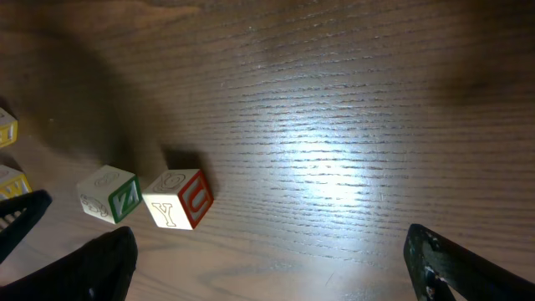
**If the image were mistakenly rotated a full 360 degrees, which side of centre would the whitish block at pixel (177, 196) land on, left or right?
(A) left
(B) right**
A

**If a robot correctly reported which side of the whitish block at pixel (177, 196) the blue-and-yellow printed cube at pixel (13, 182) is on, what did it report, left or right?
(A) left
(B) right**
A

**To move the blue-and-yellow printed cube at pixel (13, 182) off the picture by the shortest route, should it be slid right or left?
(A) left
(B) right**
A

**If both were the same real size, which would look bigger in the photo: the blue-and-yellow printed cube at pixel (13, 182) or the whitish block at pixel (177, 196)?
(A) the blue-and-yellow printed cube
(B) the whitish block**
B

